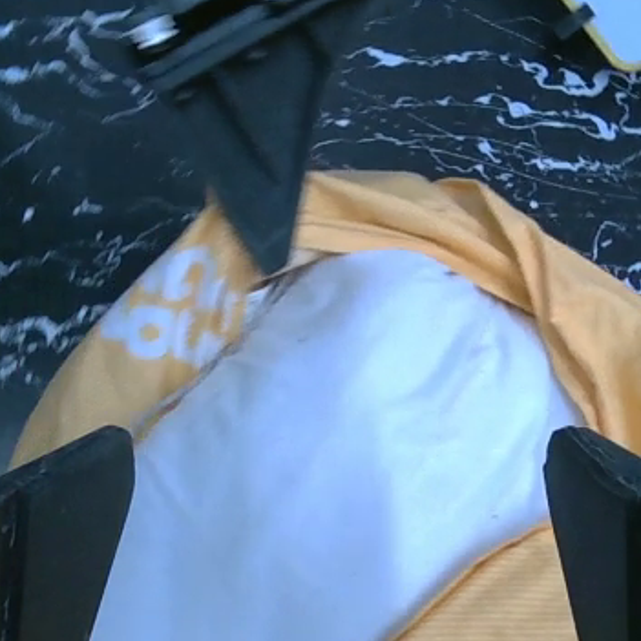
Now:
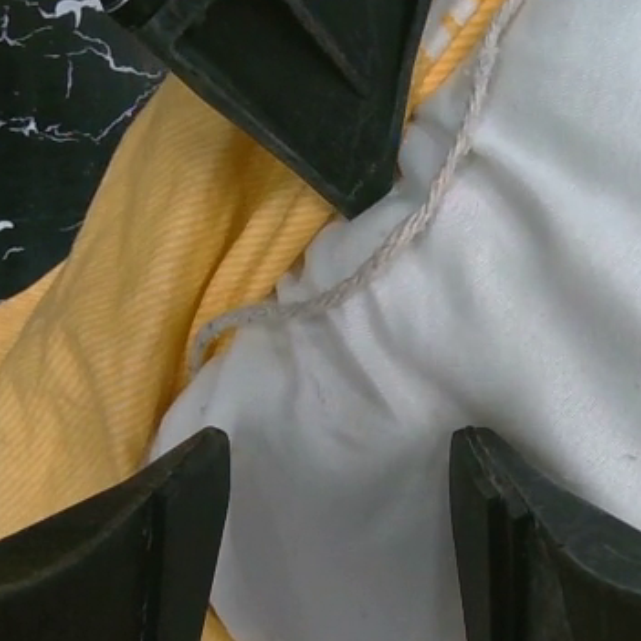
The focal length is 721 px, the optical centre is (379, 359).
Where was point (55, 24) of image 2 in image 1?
out of view
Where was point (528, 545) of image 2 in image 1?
on the gripper
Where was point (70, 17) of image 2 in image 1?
out of view
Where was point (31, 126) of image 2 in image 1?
out of view
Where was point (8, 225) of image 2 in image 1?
out of view
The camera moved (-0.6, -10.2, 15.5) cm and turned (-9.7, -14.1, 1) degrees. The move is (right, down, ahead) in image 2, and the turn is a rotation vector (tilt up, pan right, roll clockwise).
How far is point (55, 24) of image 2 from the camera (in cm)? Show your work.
Same point in image 1: out of view, so can't triangulate
Depth ≈ 30.8 cm
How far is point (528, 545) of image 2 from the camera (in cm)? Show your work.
Same point in image 1: it moves with the camera, so can't triangulate
Depth ≈ 9.1 cm
